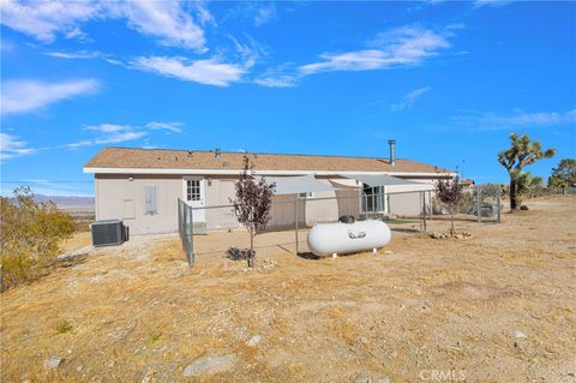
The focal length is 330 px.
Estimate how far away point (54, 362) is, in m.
4.52
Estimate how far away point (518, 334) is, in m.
4.40
